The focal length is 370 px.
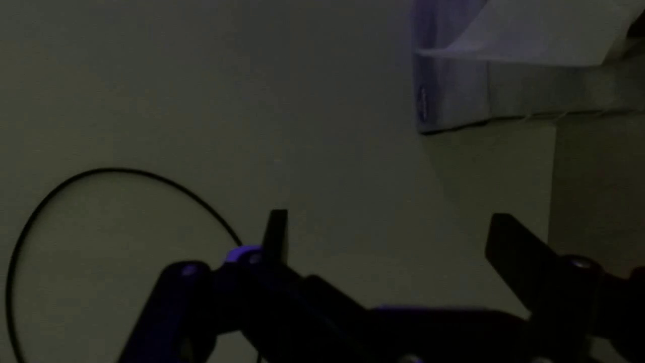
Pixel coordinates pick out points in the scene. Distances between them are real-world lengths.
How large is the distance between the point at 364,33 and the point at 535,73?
0.16 meters

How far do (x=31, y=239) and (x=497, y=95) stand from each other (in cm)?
36.6

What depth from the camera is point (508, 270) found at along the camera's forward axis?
0.14 meters

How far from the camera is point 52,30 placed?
299mm

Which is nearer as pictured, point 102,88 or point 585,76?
point 585,76

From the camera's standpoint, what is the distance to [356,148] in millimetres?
320

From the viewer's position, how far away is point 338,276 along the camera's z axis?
326mm

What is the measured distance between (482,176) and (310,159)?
0.15 m

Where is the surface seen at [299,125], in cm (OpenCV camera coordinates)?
(-2.1, -5.0, 31.6)

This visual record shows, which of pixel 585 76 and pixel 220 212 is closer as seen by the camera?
pixel 585 76

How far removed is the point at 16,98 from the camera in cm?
30.1

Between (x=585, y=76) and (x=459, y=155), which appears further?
(x=459, y=155)

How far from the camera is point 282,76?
0.31 meters

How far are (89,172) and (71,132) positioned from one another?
3.6cm

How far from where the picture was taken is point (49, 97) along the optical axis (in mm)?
302

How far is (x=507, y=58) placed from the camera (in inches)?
6.53

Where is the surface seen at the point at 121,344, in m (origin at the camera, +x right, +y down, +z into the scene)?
(-0.174, 0.138, 0.319)

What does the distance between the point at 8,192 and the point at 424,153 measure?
0.35 metres

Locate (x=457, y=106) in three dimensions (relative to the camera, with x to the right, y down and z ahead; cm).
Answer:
(8.5, -4.9, 23.5)

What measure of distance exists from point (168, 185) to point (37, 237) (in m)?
0.12

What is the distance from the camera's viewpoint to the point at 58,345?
0.32m
